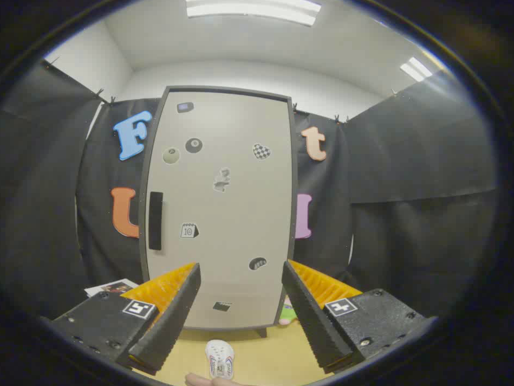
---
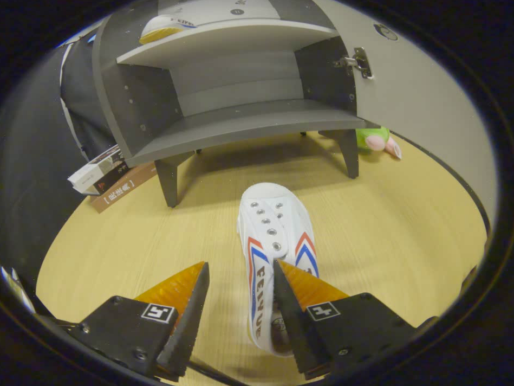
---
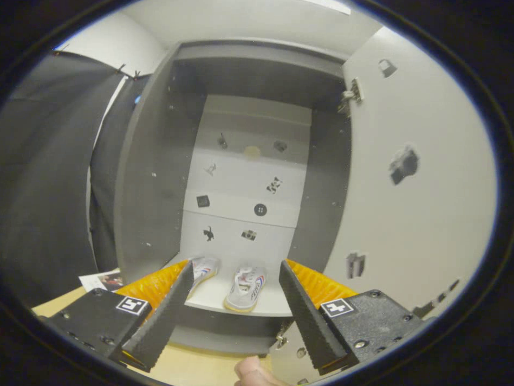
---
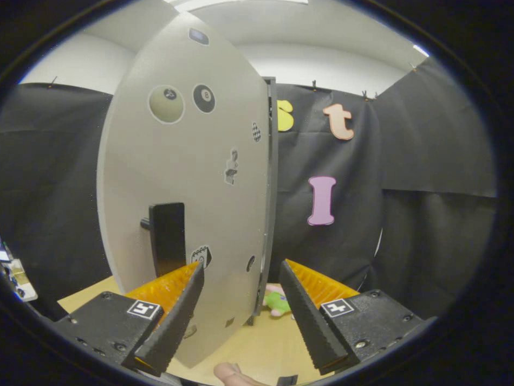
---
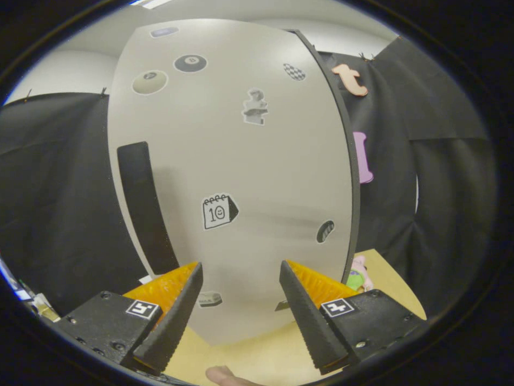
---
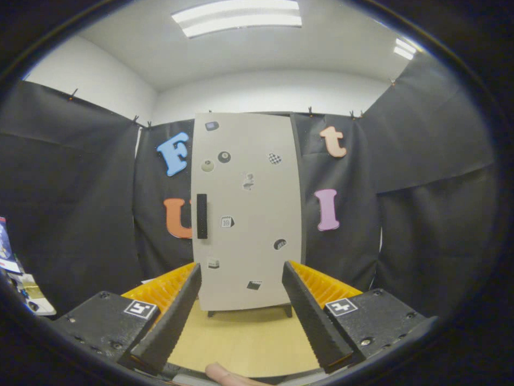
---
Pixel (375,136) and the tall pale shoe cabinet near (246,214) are 1175 millimeters apart.
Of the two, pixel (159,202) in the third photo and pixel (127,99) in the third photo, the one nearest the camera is pixel (159,202) in the third photo.
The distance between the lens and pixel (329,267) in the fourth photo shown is 975 millimeters.
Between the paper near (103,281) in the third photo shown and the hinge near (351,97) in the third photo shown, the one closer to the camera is the hinge.
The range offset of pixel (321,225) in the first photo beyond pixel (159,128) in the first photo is 768 millimeters.
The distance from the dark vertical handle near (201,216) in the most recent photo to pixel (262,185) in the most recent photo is 208 millimeters.
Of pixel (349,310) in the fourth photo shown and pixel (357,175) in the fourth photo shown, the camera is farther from pixel (357,175) in the fourth photo shown.
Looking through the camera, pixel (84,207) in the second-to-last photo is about 651 millimeters away.
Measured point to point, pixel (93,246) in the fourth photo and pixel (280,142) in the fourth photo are 1495 millimeters apart.
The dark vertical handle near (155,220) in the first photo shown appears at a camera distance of 368 millimeters.
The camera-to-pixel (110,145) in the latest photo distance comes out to 941 millimeters.
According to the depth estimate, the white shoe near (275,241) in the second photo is 158 millimeters from the camera.
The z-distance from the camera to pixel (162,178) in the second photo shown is 271 millimeters.
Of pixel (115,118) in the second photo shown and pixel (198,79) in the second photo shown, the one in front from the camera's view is pixel (115,118) in the second photo shown.
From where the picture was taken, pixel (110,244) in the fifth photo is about 775 millimeters away.
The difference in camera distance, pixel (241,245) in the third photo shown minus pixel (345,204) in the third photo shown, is 245 millimeters.
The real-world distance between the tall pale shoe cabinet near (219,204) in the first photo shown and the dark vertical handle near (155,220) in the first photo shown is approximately 166 millimeters.
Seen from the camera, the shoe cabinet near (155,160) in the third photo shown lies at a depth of 307 millimeters.
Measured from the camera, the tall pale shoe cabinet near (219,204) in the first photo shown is 429 millimeters away.
